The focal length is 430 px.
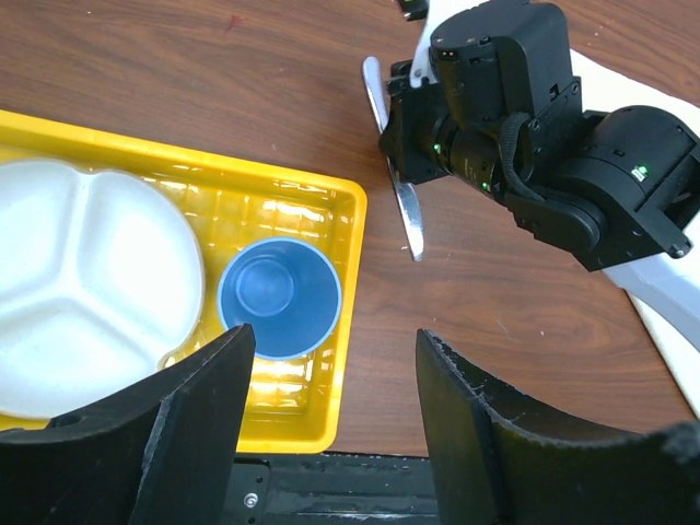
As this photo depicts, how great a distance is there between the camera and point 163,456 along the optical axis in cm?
7.9

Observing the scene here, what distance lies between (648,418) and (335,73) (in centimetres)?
61.0

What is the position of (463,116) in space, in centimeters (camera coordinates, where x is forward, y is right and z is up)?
(25.4, 6.3, 9.0)

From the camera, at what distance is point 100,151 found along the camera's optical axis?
0.336 meters

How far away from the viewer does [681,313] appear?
24.2 centimetres

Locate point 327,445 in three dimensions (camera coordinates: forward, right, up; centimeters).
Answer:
(38.4, -2.7, -16.2)

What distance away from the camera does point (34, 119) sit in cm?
31.4

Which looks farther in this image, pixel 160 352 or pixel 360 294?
pixel 360 294

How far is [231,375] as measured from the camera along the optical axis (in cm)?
12.2

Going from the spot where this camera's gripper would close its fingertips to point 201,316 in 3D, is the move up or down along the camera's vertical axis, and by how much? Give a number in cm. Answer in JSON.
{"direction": "down", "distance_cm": 2.4}

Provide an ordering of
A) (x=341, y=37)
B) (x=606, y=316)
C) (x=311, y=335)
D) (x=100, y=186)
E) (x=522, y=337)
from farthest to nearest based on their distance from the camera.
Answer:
(x=606, y=316), (x=522, y=337), (x=341, y=37), (x=100, y=186), (x=311, y=335)

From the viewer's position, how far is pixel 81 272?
345 millimetres

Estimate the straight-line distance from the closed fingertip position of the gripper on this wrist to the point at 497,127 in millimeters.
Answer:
171

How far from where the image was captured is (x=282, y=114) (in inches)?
16.88

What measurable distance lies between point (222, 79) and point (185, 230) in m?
0.156

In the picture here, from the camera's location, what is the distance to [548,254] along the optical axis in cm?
52.9

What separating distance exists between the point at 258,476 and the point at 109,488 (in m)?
0.404

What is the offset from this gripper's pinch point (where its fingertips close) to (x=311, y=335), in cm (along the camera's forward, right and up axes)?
(17.1, -2.6, -2.7)

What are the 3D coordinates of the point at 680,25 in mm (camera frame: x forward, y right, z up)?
(594, 455, 338)

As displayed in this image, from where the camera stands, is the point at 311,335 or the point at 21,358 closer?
the point at 311,335

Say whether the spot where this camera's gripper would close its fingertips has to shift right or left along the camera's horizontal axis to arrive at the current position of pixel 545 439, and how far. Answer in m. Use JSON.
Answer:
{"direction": "right", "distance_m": 0.034}

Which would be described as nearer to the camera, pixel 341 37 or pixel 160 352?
pixel 160 352

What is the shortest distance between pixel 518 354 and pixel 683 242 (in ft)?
1.086

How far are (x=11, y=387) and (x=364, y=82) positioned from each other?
0.429 m

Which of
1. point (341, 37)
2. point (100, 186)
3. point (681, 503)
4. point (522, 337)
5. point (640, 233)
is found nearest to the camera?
point (681, 503)

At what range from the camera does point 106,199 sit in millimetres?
351

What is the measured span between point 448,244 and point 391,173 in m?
0.105
